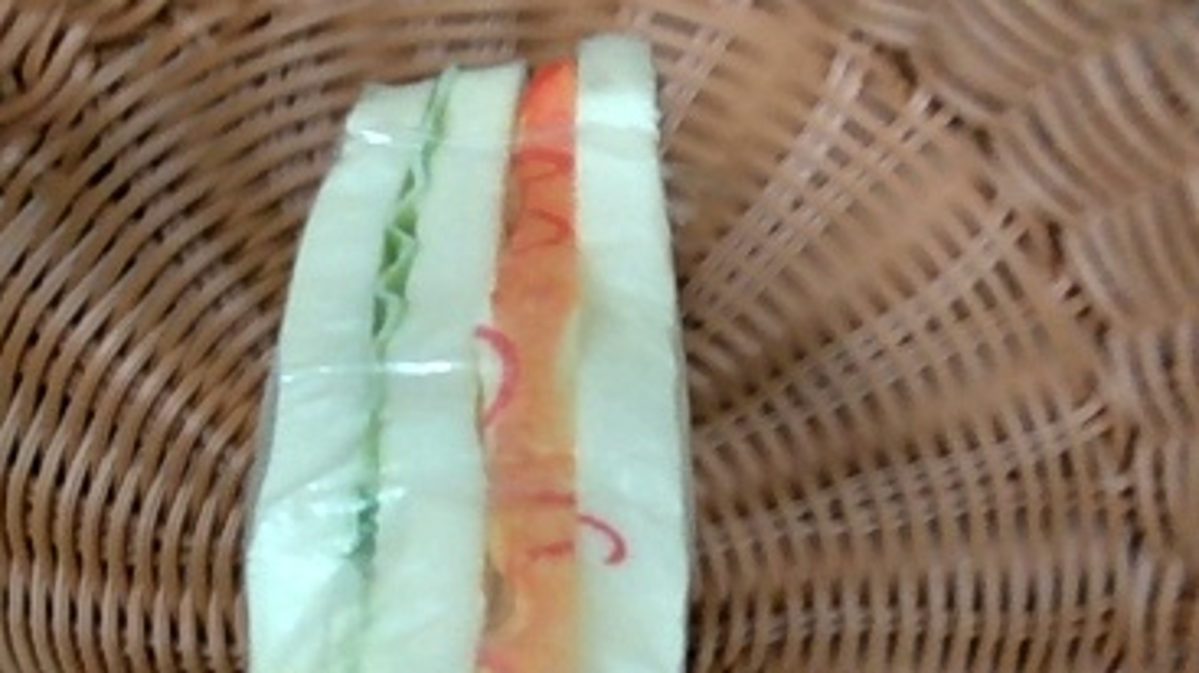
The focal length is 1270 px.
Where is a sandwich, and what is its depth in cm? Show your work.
Pixel: (475, 632)
Edge pixels: (249, 627), (684, 627)
Apparent span = 684 - 249 = 435 px
Actual span ≈ 4.8 cm
Distance from the camera = focal length * actual span / apparent span = 1270 * 4.8 / 435 = 14.0 cm
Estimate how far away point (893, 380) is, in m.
0.21
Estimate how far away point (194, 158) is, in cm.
21.2
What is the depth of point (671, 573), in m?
0.14
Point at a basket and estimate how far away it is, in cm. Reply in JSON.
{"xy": [1079, 472], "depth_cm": 21.2}
